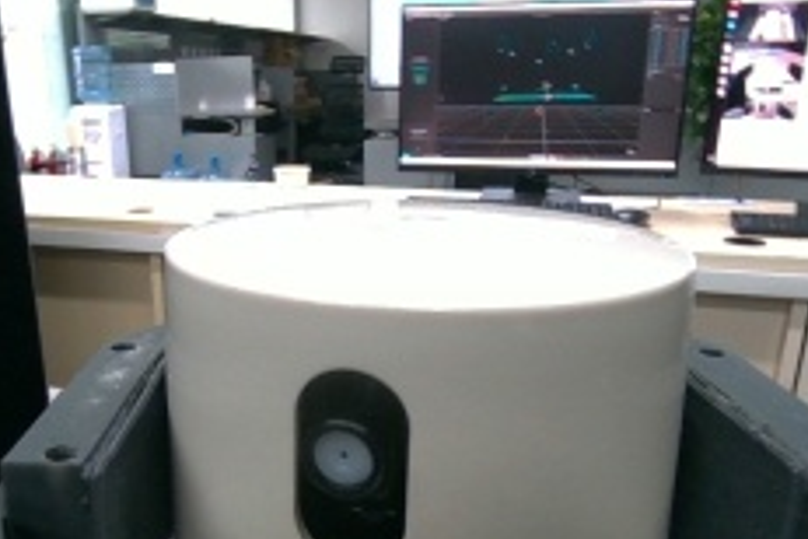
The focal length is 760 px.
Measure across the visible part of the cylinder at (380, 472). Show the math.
True size: about 5.1 cm
Opposite edges: (176, 472), (673, 472)
Apparent size = 673 - 176 = 497 px
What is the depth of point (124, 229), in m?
1.554
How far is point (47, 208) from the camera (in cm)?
169.6
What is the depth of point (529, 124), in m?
1.622
